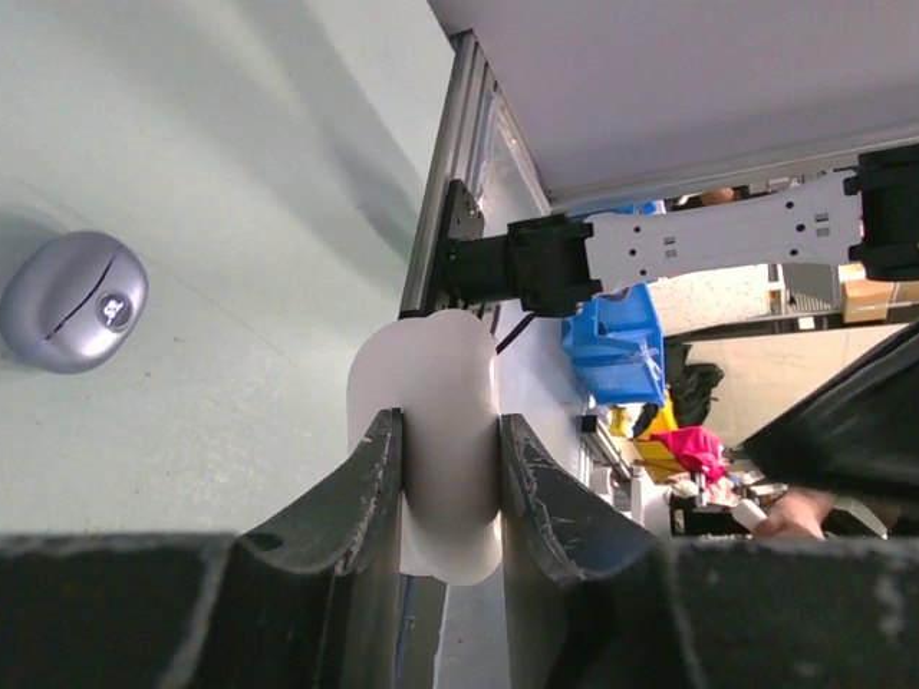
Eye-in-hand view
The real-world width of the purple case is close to 6.2 centimeters.
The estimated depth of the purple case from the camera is 24.7 centimeters.
